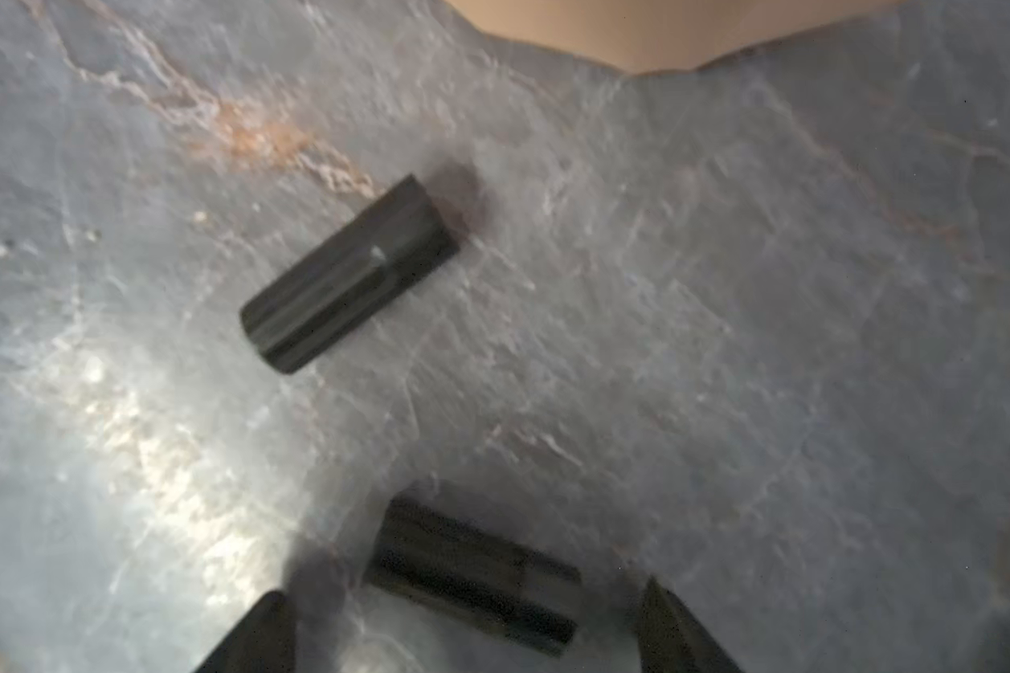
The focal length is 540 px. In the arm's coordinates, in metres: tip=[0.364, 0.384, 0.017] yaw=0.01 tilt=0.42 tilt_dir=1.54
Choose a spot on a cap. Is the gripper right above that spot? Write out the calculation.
Cap: at (472, 575)
Going straight down, the gripper lands at: (459, 621)
Gap right in the picture: about 0.002 m
Gap up in the picture: about 0.009 m
Picture right, in the arm's axes = (cos(yaw), sin(yaw)) = (cos(0.01), sin(0.01)) = (1.000, 0.010)
Picture up, in the arm's axes = (-sin(yaw), cos(yaw)) = (-0.010, 1.000)
Move = gap right * picture right + gap up * picture up = 0.002 * (1.000, 0.010) + 0.009 * (-0.010, 1.000) = (0.002, 0.009) m
Goal = tip + move = (0.364, 0.384) + (0.002, 0.009) = (0.366, 0.393) m
Distance to move = sqrt(0.002^2 + 0.009^2) = 0.009 m
Lined up (within 0.02 m)? 0.009 < 0.02, so yes
